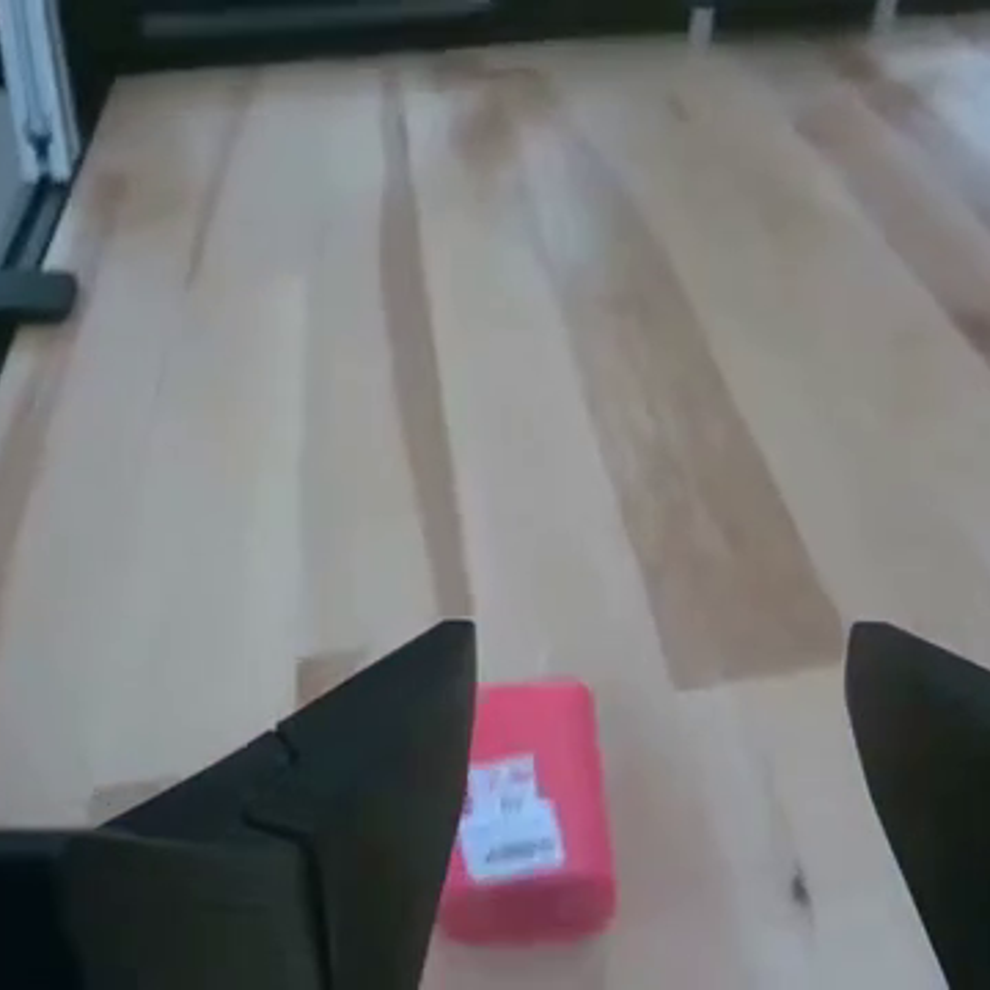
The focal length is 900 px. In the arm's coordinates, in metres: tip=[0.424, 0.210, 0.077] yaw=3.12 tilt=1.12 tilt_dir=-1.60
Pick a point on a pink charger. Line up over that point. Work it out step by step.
Pink charger: at (532, 864)
Spot straight below the gripper: (627, 913)
Offset right in the image ~ -0.018 m
Offset up in the image ~ -0.003 m
Image right, in the arm's axes = (cos(yaw), sin(yaw)) = (cos(3.12), sin(3.12)) = (-1.000, 0.022)
Image up, in the arm's axes = (-sin(yaw), cos(yaw)) = (-0.022, -1.000)
Move = offset right * image right + offset up * image up = -0.018 * (-1.000, 0.022) + (-0.003) * (-0.022, -1.000) = (0.018, 0.003) m
Goal = tip + move = (0.424, 0.210) + (0.018, 0.003) = (0.442, 0.213) m
Length of the move = sqrt(0.018**2 + 0.003**2) = 0.018 m
Already lined up (within 0.02 m)? 0.018 < 0.02, so yes
